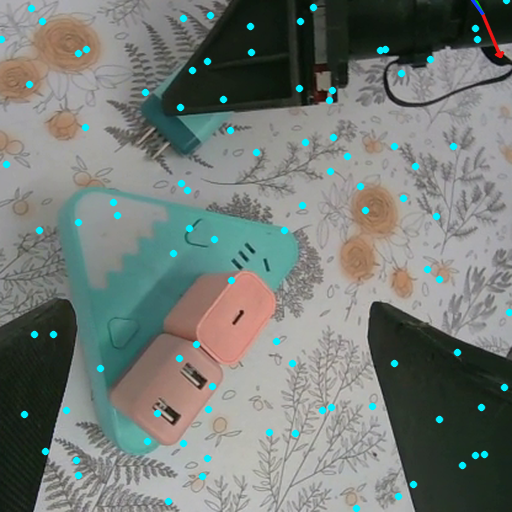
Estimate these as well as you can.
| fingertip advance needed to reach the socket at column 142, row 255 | 2.9 inches |
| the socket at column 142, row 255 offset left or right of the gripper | Left by 1.6 inches |
